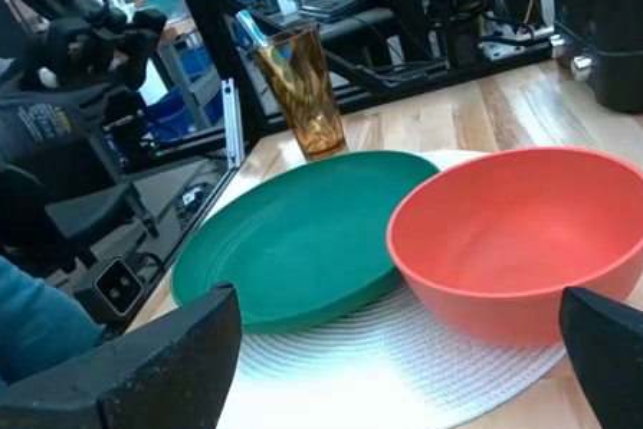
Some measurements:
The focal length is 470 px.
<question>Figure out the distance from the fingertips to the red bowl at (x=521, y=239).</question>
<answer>About 244 mm</answer>
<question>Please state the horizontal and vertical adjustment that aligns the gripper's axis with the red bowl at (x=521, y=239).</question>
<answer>Right 104 mm, down 68 mm</answer>
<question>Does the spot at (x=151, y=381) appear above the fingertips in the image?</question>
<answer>No</answer>
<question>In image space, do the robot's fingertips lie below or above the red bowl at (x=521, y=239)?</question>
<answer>Below</answer>
